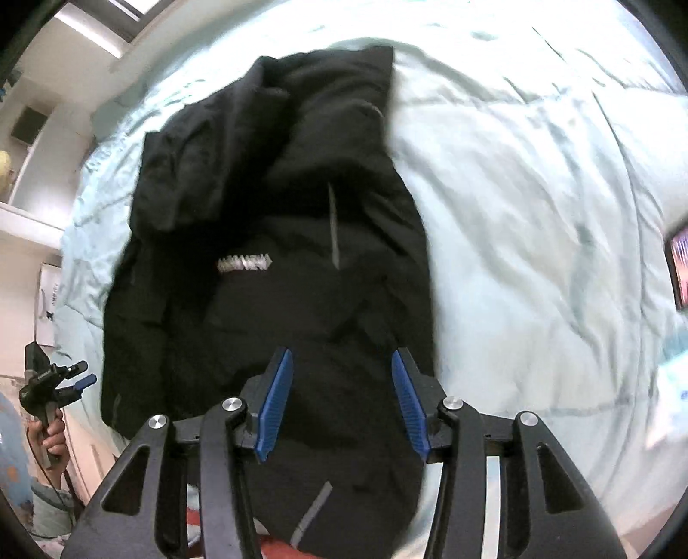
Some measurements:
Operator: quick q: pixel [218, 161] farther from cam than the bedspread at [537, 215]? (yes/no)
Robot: yes
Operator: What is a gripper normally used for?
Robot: Grasping and holding objects
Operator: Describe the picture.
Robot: A black garment lies partly folded on a pale, quilted bedspread.
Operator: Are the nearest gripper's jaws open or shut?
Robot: Open
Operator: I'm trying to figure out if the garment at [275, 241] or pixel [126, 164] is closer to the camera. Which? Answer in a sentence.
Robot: In this photo, of the garment at [275, 241] and pixel [126, 164], the one closer to the camera is the garment at [275, 241].
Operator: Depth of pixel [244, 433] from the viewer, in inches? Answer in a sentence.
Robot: Pixel [244, 433] has a depth from the camera of 2.6 inches.
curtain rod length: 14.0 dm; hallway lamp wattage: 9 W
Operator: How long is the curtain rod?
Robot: The curtain rod is 14.0 dm long.
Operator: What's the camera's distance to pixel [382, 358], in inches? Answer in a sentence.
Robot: Relative to the camera, pixel [382, 358] sits at a depth of 7.4 inches.
